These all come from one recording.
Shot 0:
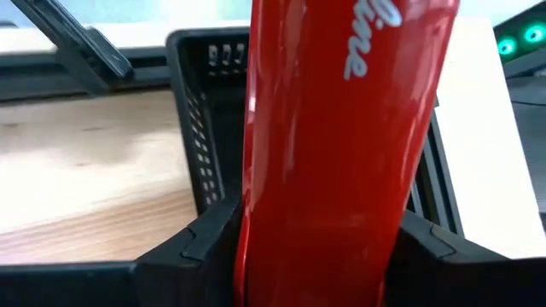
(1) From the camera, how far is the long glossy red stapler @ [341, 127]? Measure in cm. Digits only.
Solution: 5.7
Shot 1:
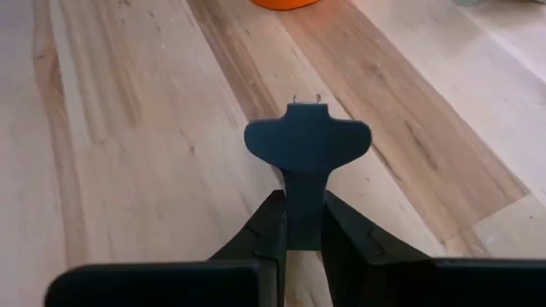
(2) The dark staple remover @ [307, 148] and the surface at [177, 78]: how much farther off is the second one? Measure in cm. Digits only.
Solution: 7.1
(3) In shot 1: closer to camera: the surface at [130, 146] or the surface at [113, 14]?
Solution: surface at [130, 146]
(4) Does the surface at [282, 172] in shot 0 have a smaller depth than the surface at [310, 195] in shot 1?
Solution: yes
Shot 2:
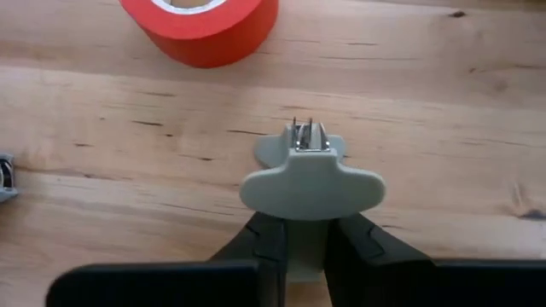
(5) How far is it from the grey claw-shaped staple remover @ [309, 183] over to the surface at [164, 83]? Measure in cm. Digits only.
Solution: 8.9
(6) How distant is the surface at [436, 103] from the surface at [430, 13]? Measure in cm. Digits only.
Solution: 4.0
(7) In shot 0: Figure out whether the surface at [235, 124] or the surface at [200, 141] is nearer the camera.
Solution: surface at [200, 141]
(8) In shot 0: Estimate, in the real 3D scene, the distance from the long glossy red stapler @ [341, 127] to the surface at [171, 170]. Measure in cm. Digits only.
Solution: 13.1
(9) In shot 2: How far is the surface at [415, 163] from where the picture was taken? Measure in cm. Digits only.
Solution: 11.2
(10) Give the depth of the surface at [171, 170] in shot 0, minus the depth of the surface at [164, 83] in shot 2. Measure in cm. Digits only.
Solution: 3.8
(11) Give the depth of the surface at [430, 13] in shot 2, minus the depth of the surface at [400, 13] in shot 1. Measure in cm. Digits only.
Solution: -3.8
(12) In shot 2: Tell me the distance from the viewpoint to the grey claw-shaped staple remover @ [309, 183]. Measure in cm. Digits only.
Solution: 7.2
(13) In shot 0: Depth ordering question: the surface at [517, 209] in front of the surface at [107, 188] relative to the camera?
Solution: no
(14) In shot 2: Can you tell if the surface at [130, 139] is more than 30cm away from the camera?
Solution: no
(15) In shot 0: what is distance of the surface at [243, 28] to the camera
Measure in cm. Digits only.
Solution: 13.0
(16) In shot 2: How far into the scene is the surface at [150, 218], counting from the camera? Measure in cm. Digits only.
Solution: 11.7
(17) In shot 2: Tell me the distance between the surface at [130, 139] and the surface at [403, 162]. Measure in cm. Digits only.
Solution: 11.8
